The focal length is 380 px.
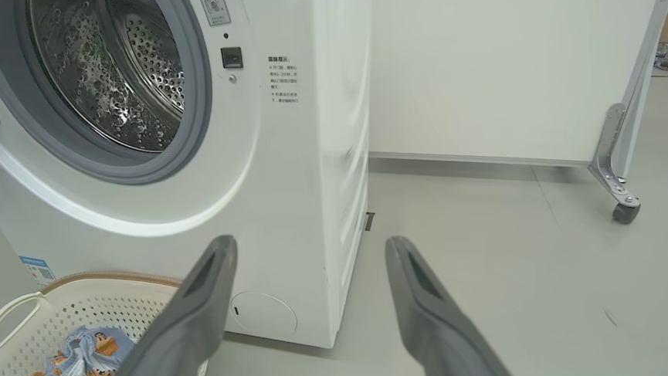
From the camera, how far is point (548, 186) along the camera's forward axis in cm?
104.5

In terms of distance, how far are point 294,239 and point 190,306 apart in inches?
15.87

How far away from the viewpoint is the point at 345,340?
24.63 inches

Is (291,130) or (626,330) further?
(626,330)

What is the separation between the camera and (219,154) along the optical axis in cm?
45.3

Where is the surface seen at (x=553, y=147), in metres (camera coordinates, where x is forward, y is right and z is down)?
(1.034, 0.556, -0.101)

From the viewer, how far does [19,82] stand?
47.1cm

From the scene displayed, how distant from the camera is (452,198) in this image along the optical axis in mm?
1010

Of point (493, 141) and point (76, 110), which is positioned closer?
point (76, 110)

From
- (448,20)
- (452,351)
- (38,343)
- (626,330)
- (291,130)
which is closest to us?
(452,351)

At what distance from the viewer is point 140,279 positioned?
561 mm

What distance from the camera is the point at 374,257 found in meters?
0.81

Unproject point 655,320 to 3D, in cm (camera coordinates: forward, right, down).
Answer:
(66.3, 53.7, 22.3)

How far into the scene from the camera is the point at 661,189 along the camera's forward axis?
1024mm

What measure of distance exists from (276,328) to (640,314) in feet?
2.02

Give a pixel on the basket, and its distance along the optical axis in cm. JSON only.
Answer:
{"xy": [25, 337], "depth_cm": 49.9}

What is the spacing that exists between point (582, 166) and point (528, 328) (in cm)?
58.5

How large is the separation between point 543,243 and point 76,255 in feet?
2.97
